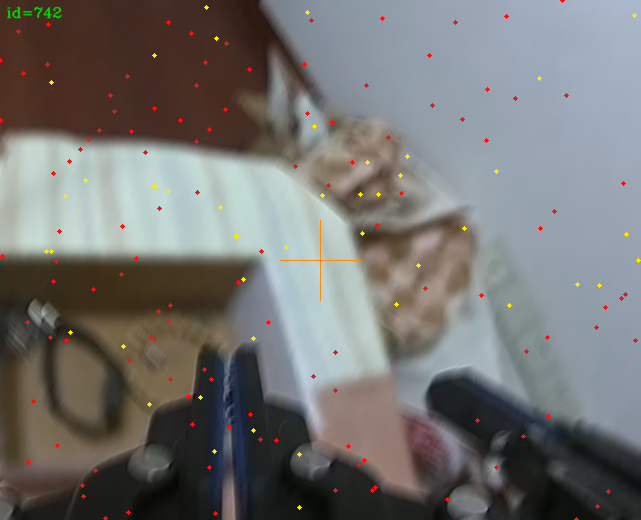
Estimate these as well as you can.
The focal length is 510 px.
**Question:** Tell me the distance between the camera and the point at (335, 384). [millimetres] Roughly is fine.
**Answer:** Maybe 393mm.

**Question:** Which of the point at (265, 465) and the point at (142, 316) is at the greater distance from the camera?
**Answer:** the point at (142, 316)

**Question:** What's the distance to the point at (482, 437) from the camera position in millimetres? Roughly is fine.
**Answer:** Looks like 174mm.

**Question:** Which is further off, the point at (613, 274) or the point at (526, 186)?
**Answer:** The point at (526, 186) is farther.

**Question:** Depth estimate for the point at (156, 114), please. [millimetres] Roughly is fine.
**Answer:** It's roughly 1114mm from the lens.

